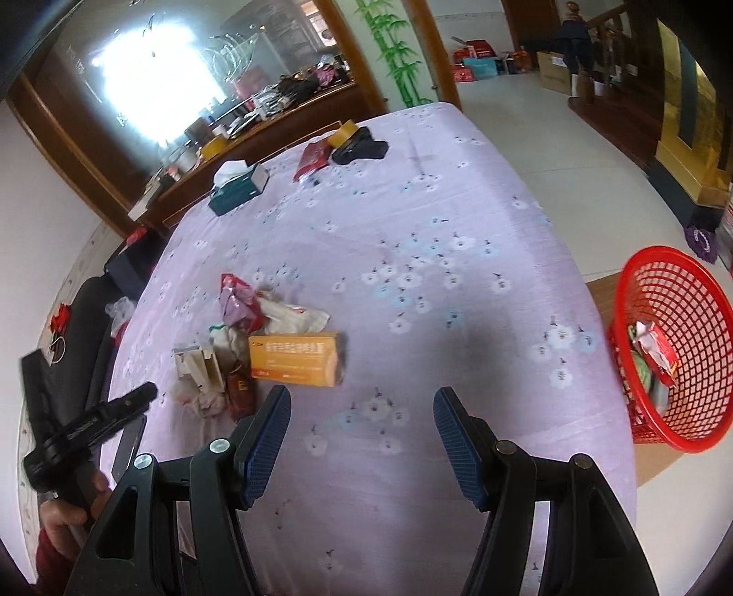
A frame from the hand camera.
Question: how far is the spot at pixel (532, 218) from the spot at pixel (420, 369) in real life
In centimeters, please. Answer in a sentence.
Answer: In the real scene, the spot at pixel (420, 369) and the spot at pixel (532, 218) are separated by 21.6 centimetres, point to point.

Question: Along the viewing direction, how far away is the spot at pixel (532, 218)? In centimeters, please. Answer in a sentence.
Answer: From the lens, the spot at pixel (532, 218) is about 26.6 centimetres away.

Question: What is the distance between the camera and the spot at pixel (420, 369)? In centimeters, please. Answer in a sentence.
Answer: In camera coordinates, the spot at pixel (420, 369) has a depth of 24.0 centimetres.

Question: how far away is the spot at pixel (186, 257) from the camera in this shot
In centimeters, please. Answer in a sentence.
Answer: From the viewpoint of this photo, the spot at pixel (186, 257) is 58.1 centimetres away.

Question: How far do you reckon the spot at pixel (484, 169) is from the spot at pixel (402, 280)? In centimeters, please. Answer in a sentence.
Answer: The segment joining the spot at pixel (484, 169) and the spot at pixel (402, 280) has a length of 22.1 centimetres.

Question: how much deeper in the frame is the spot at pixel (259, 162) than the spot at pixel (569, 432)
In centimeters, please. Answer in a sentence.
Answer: The camera's distance to the spot at pixel (259, 162) is greater than its distance to the spot at pixel (569, 432) by 67.5 centimetres.

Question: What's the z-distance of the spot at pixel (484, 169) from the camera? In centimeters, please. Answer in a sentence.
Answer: The z-distance from the camera to the spot at pixel (484, 169) is 33.7 centimetres.

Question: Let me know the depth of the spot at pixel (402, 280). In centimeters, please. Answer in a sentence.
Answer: From the viewpoint of this photo, the spot at pixel (402, 280) is 29.7 centimetres away.

